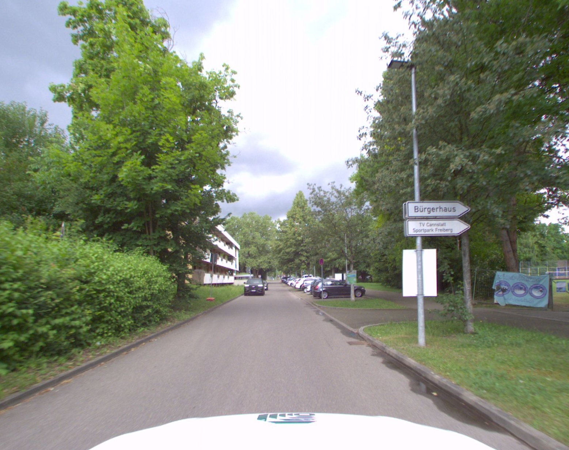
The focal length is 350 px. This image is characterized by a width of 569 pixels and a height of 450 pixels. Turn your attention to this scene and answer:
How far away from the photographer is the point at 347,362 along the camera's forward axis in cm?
643

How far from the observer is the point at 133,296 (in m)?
8.96

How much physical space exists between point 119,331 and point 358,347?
19.1 feet

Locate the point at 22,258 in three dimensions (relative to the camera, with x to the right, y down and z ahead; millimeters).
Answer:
(-4143, 545, 5547)

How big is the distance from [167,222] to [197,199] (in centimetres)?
334

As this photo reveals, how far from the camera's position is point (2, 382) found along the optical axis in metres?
4.42

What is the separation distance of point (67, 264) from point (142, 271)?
3.37 metres

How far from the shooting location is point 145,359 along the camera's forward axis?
6815mm

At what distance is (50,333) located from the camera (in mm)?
5624

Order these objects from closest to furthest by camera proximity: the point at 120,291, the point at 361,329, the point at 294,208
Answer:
1. the point at 120,291
2. the point at 361,329
3. the point at 294,208

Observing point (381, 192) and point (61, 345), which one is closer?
point (61, 345)

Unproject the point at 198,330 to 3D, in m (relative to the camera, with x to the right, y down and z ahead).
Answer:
(-2.76, 3.32, 10.93)

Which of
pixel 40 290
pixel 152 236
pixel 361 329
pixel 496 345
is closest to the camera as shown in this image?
pixel 40 290

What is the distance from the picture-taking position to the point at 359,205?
2130 centimetres

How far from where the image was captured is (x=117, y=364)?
249 inches

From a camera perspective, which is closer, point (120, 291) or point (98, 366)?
point (98, 366)

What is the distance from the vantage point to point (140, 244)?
1367 cm

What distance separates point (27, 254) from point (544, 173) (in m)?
9.38

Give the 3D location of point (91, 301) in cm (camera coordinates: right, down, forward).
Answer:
(-407, 160, 727)

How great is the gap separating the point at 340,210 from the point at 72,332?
54.8ft

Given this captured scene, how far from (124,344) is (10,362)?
294cm

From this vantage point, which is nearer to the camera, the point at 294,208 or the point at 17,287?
the point at 17,287

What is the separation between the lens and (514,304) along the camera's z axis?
60.3 ft
